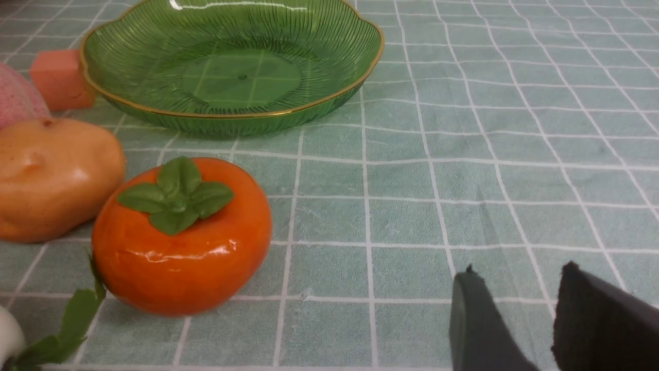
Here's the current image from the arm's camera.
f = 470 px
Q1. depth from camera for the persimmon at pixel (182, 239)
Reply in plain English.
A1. In this image, the depth of the persimmon at pixel (182, 239) is roughly 0.212 metres.

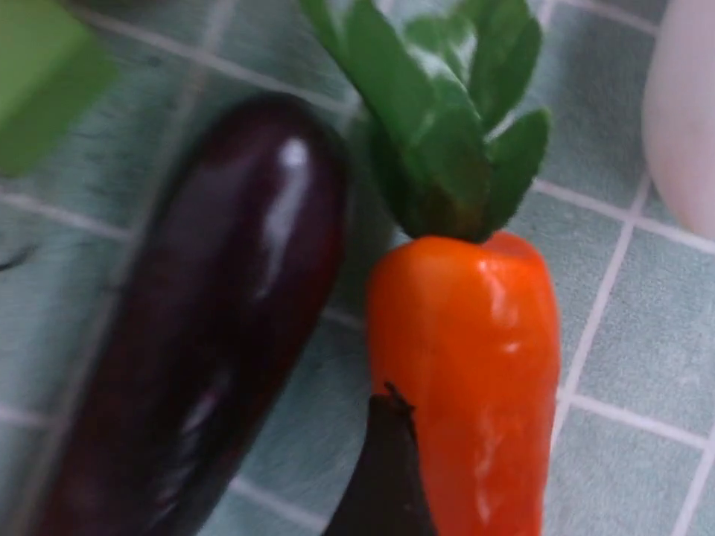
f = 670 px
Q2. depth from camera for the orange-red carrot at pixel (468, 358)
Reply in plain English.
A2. In this image, the depth of the orange-red carrot at pixel (468, 358) is roughly 0.124 metres.

